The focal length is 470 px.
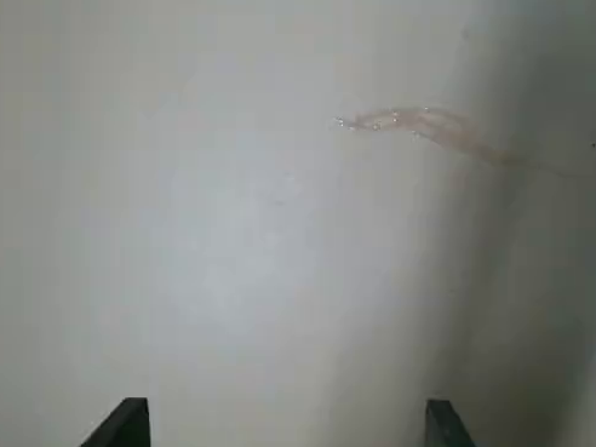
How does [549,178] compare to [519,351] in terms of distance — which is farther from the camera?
[519,351]

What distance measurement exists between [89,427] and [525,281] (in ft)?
2.113

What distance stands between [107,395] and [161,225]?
10.63 inches

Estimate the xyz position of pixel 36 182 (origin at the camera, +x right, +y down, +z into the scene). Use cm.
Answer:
(-34.3, -5.3, 63.2)

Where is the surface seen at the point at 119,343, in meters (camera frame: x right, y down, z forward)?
(-0.249, 0.168, 0.655)

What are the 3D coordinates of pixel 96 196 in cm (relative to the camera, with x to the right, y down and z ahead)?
(-26.2, -3.4, 62.4)

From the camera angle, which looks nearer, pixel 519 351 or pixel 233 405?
pixel 519 351

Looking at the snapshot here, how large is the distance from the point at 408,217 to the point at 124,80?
386mm

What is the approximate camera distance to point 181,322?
0.636 metres

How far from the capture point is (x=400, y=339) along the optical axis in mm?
596

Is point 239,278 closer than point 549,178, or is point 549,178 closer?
point 549,178

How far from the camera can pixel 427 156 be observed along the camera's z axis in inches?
21.88

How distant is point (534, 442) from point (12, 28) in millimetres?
850

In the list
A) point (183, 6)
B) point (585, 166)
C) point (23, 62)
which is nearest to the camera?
point (585, 166)

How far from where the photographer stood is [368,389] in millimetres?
613

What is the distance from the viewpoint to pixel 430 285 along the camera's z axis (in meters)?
0.580

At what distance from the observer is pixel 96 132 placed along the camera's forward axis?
23.99 inches

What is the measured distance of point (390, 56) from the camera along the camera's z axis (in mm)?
544

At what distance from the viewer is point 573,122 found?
0.526 meters

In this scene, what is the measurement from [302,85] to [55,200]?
358 millimetres

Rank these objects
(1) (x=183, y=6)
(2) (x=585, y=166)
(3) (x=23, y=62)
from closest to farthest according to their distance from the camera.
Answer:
(2) (x=585, y=166), (1) (x=183, y=6), (3) (x=23, y=62)

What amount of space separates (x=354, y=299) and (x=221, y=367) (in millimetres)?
209

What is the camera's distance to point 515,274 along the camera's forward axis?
562 mm
